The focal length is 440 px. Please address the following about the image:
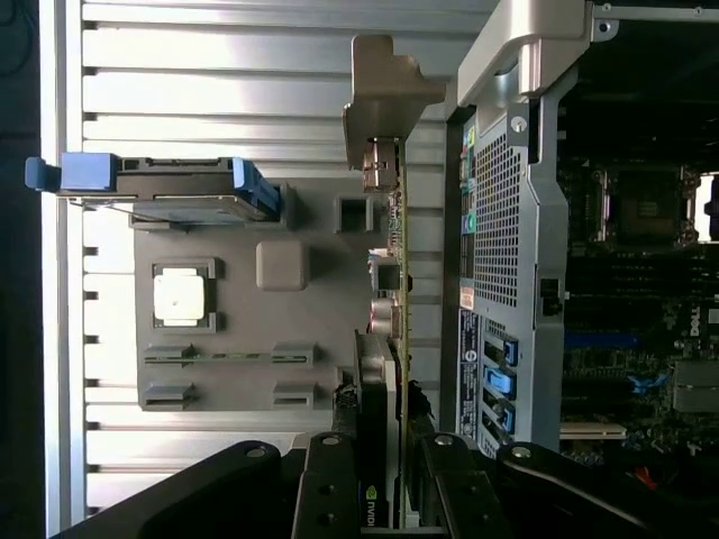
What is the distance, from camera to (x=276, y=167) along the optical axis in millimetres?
398

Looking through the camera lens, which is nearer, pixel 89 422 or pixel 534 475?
pixel 534 475

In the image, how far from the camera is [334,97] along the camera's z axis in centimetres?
39.5

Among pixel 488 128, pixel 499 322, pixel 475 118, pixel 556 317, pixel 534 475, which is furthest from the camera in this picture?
pixel 475 118

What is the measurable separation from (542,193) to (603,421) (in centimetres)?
25.8

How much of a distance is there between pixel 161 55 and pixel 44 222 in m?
0.184

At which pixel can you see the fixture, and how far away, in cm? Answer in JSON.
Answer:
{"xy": [242, 302], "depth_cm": 39.4}

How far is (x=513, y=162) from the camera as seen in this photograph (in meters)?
0.270

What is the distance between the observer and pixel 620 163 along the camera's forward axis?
1.262ft

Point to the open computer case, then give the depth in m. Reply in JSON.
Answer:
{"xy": [511, 258], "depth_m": 0.272}

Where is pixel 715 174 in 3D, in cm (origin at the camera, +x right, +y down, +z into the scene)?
(30.6, -8.6, 37.5)

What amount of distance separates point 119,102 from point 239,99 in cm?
10.8

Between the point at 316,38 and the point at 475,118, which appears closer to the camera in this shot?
the point at 475,118

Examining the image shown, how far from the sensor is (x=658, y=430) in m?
0.397

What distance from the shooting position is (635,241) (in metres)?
0.387

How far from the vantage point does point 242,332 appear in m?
0.395

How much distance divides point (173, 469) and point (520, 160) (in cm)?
39.0

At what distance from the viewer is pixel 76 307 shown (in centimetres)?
39.6

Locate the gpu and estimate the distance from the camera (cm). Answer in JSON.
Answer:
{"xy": [396, 282], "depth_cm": 14.8}

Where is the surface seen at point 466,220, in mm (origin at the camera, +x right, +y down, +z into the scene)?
(90, -45, 369)
